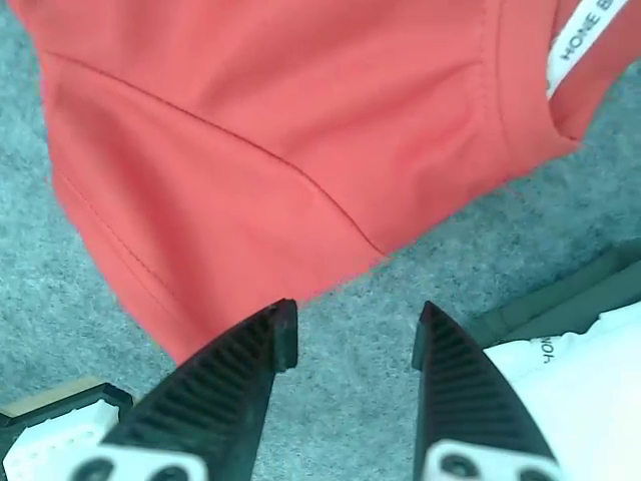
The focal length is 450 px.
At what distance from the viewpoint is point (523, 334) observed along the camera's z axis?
0.171 metres

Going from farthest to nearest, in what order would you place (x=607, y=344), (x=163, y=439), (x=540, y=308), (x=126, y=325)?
1. (x=126, y=325)
2. (x=540, y=308)
3. (x=607, y=344)
4. (x=163, y=439)

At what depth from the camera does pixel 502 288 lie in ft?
0.648

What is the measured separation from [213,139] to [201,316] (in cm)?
7.8

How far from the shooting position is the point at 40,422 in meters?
0.226

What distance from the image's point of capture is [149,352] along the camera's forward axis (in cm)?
21.0

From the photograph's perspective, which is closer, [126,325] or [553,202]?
[553,202]

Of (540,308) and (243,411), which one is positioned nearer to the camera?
(243,411)

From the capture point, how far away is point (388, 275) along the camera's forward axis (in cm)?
19.4

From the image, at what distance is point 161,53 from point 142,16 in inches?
0.49

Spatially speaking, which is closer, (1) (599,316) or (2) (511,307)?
(1) (599,316)

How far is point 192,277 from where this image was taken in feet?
0.633

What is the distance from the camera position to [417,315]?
0.203 metres

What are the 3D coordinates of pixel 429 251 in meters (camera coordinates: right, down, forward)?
(0.042, 0.004, 0.190)

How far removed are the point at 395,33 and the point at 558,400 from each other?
0.446 ft

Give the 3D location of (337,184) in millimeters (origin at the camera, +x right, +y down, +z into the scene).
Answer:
(3, -22, 175)

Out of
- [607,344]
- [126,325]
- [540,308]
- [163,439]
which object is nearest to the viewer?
[163,439]

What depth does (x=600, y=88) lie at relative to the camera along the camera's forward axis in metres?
0.163

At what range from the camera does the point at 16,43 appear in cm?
15.6

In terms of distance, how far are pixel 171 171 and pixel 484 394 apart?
13.6 cm

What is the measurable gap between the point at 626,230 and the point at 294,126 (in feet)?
0.465

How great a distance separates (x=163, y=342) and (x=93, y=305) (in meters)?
0.034

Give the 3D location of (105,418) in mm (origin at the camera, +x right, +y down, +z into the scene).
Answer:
(-108, 85, 217)
